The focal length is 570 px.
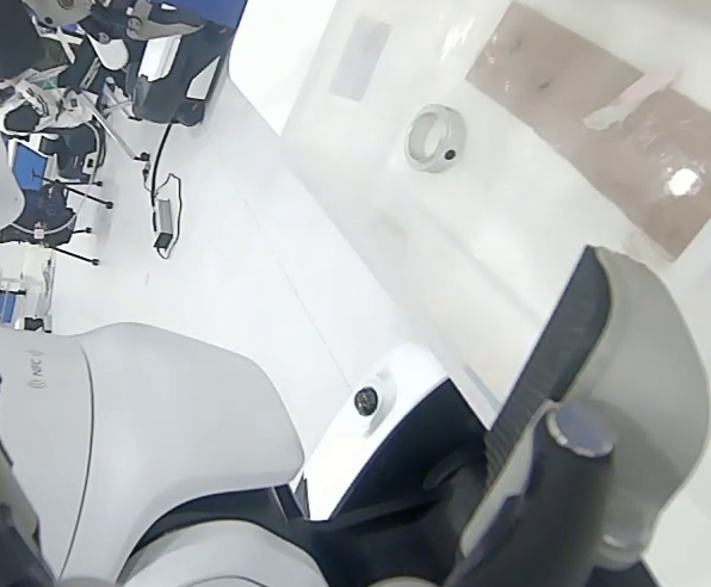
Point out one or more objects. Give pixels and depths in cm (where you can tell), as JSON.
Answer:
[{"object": "white ring", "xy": [437, 136]}, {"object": "brown card", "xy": [552, 76], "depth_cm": 36.8}]

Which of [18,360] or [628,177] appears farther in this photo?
[18,360]

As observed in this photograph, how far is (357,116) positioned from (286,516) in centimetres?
33.3

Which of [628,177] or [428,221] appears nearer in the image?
[628,177]

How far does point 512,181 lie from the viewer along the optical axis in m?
0.384

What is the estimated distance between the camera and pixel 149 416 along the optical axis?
415 millimetres

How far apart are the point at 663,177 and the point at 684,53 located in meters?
0.064

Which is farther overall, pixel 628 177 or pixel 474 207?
pixel 474 207

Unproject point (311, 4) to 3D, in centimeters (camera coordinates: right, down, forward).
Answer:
(-3.8, -31.3, 59.8)

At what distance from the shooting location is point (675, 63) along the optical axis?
0.315 metres

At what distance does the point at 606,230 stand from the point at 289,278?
1.525 m

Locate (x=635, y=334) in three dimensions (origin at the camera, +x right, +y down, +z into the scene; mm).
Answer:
(41, 6, 93)

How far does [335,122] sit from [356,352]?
112.3 centimetres

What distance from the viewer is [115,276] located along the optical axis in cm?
307.9

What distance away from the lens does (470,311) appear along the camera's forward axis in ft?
1.304

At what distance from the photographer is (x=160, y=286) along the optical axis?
2577 millimetres

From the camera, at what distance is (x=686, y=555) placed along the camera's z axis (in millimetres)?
293

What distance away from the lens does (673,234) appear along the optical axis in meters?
0.311
